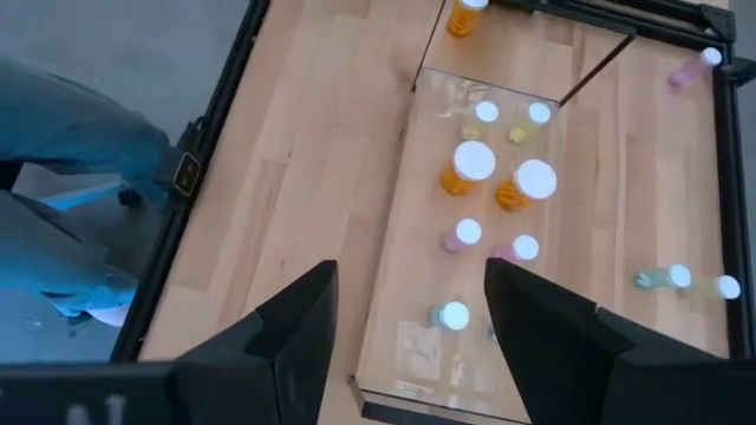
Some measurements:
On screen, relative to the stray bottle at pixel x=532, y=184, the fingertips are lower.
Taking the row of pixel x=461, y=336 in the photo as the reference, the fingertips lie above it.
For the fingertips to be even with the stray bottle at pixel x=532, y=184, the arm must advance 29.6 centimetres.
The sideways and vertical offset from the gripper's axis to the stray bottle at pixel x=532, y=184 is 15.5 centimetres right and 6.1 centimetres down.
